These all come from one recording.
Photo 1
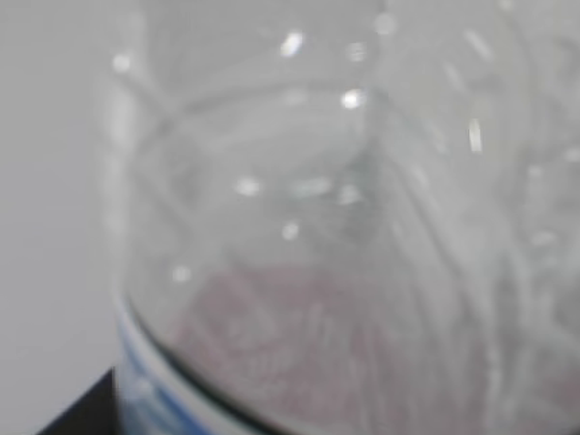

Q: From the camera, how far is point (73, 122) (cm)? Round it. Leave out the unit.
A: 32
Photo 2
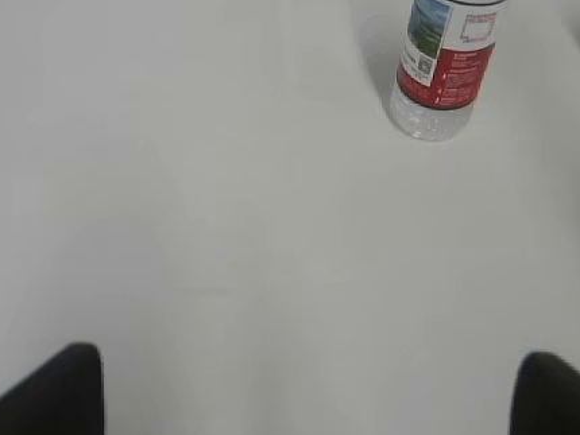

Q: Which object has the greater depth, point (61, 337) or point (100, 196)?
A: point (100, 196)
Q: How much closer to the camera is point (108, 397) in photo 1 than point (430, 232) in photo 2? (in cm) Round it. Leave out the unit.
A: 33
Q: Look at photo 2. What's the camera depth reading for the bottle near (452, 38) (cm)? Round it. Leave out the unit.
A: 40
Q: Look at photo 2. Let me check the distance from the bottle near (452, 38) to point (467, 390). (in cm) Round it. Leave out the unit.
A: 21
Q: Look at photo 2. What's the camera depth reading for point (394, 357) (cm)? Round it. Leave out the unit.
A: 37
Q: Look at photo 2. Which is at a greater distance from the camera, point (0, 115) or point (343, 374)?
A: point (0, 115)
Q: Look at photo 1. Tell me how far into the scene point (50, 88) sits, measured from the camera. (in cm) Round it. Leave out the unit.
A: 32
